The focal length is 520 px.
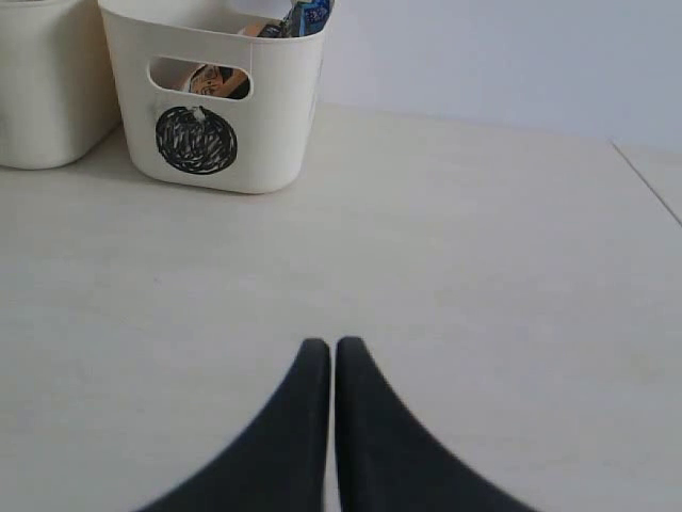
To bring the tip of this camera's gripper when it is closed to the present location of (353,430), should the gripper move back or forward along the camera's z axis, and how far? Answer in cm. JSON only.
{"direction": "back", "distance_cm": 4.0}

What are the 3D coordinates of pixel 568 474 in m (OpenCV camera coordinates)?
(0.127, 0.133, 0.293)

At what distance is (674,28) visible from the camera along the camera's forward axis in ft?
1.954

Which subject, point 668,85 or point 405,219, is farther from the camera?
point 668,85

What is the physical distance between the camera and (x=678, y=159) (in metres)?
0.661

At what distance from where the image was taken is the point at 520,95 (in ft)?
2.137

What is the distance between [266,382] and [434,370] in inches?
4.21

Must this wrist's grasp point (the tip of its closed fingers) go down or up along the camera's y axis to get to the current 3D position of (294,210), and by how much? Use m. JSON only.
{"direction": "up", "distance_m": 0.052}

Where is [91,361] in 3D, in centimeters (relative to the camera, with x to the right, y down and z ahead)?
(-14.7, 7.6, 31.4)

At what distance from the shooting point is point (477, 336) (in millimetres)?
369

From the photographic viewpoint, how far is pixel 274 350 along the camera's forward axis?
1.106ft

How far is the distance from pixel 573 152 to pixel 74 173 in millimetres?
546

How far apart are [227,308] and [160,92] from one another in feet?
0.596

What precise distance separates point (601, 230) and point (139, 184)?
0.430 meters

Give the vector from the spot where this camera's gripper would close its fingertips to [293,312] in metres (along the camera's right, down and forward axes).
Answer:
(-0.031, 0.023, 0.246)

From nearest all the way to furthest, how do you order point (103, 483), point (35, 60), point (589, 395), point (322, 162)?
point (103, 483), point (589, 395), point (35, 60), point (322, 162)

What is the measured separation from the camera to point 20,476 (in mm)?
257

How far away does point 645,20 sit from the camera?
592 millimetres

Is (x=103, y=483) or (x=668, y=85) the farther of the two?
(x=668, y=85)

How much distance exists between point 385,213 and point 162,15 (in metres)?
0.305

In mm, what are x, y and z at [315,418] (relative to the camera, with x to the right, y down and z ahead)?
(-4, 29, 82)

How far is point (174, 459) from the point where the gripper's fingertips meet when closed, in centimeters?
19.5

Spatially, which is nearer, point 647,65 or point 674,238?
point 674,238

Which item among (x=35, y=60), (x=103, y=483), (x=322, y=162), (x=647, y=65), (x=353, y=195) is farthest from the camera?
(x=647, y=65)

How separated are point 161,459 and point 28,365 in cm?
10.3

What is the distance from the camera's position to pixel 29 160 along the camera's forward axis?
0.456 meters

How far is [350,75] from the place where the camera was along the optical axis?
2.121 feet
